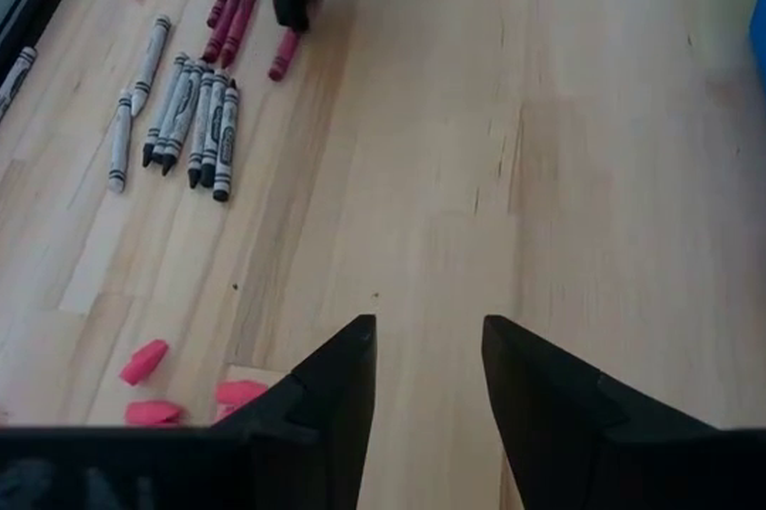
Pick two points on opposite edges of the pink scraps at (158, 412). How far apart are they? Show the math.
Actual size ≈ 2.8 cm
Endpoints: (125, 412), (183, 412)
Apparent size = 183 − 125 = 58 px
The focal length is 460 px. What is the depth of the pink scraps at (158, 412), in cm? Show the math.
Depth = focal length × actual size ÷ apparent size = 460 × 2.8 ÷ 58 = 22.2 cm
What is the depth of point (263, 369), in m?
0.224
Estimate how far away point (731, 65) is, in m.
0.239
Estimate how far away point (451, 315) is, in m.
0.217
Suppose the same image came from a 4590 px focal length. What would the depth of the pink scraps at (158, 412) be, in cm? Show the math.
Depth = focal length × actual size ÷ apparent size = 4590 × 2.8 ÷ 58 = 221.6 cm
